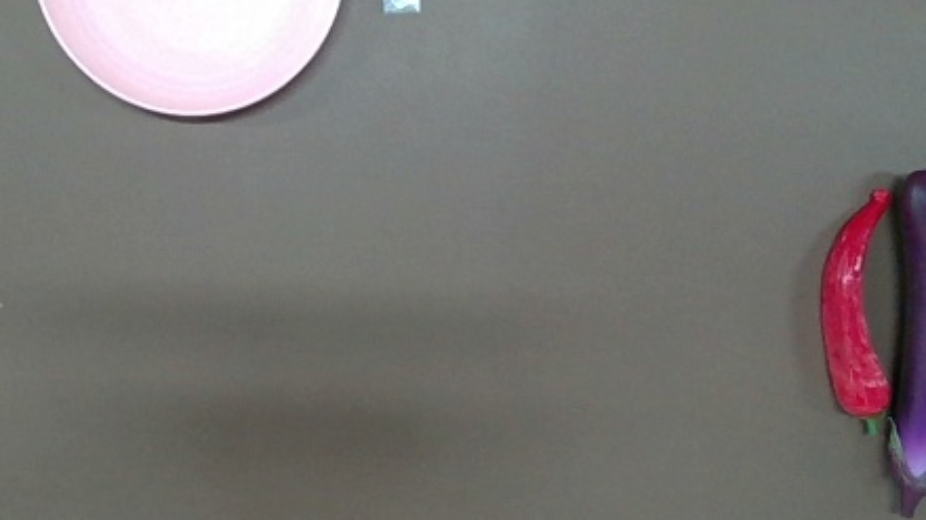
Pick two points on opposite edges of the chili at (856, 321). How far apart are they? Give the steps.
Real size ≈ 14.5 cm
Endpoints: (856, 213), (856, 417)
Size in pixels = 417 - 213 = 204 px
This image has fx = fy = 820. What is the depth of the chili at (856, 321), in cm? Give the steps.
Distance = focal length * real size / size in pixels = 820 * 14.5 / 204 = 58.3 cm
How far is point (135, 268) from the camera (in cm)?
56.2
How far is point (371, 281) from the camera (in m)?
0.57
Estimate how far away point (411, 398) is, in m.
0.58
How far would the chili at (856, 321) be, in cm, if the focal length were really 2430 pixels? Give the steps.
Distance = focal length * real size / size in pixels = 2430 * 14.5 / 204 = 172.7 cm
